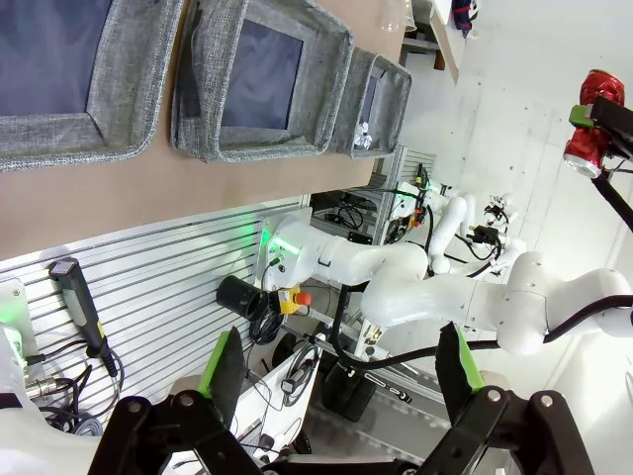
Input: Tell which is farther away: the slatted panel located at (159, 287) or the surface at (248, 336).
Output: The surface at (248, 336)
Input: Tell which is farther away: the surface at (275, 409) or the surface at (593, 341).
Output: The surface at (593, 341)
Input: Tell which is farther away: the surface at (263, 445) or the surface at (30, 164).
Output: The surface at (263, 445)
